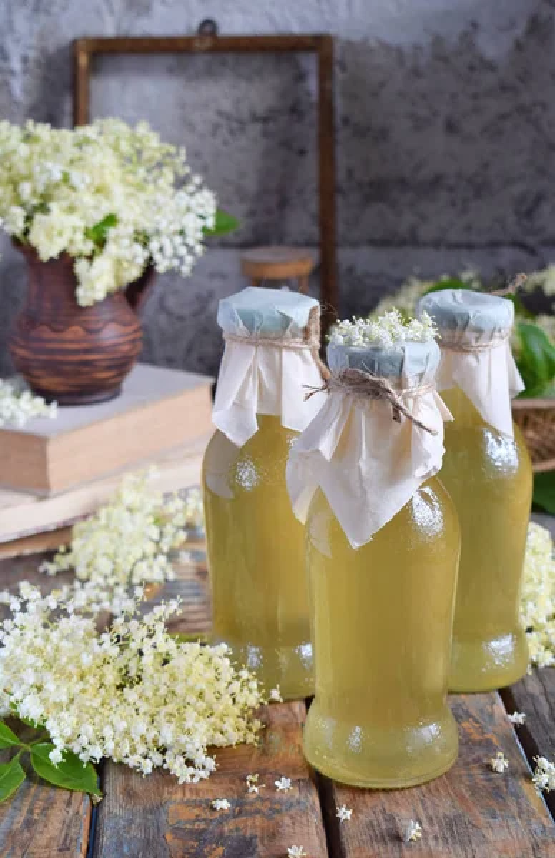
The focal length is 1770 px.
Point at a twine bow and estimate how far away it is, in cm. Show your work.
Pixel: (372, 392)
Edge pixels: (328, 378), (436, 431)
Apparent size = √((436 − 328)² + (431 − 378)²) = 120 px
Actual size ≈ 5.0 cm
Distance from the camera = focal length × actual size ÷ apparent size = 1770 × 5.0 ÷ 120 = 73.8 cm
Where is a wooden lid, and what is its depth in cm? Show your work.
Pixel: (276, 263)
Edge pixels: (241, 263), (315, 262)
Apparent size = √((315 − 241)² + (263 − 262)²) = 74 px
Actual size ≈ 5.3 cm
Distance from the camera = focal length × actual size ÷ apparent size = 1770 × 5.3 ÷ 74 = 126.8 cm
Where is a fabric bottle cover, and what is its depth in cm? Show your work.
Pixel: (371, 439)
Edge pixels: (335, 515), (418, 343)
Apparent size = √((418 − 335)² + (515 − 343)²) = 191 px
Actual size ≈ 8.0 cm
Distance from the camera = focal length × actual size ÷ apparent size = 1770 × 8.0 ÷ 191 = 74.1 cm
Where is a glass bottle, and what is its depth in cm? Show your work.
Pixel: (378, 587)
Edge pixels: (378, 351), (382, 784)
Apparent size = √((382 − 378)² + (784 − 351)²) = 433 px
Actual size ≈ 18.6 cm
Distance from the camera = focal length × actual size ÷ apparent size = 1770 × 18.6 ÷ 433 = 76.0 cm
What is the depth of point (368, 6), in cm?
132.2
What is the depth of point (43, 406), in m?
1.019
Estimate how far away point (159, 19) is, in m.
1.327
